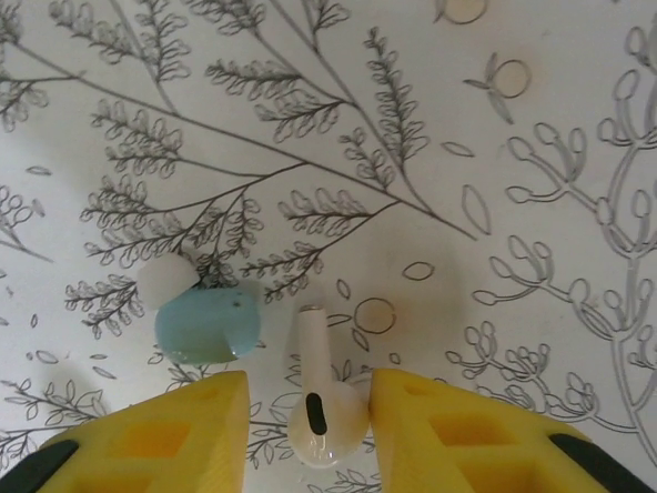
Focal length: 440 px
Determine the displacement, expressed in the gripper frame, that brings the fingertips to the pale blue earbud at [205, 322].
Options: left 0.8 inches, up 0.8 inches, back 0.1 inches | right 0.8 inches, up 0.8 inches, back 0.1 inches
left 0.8 inches, up 0.8 inches, back 0.1 inches

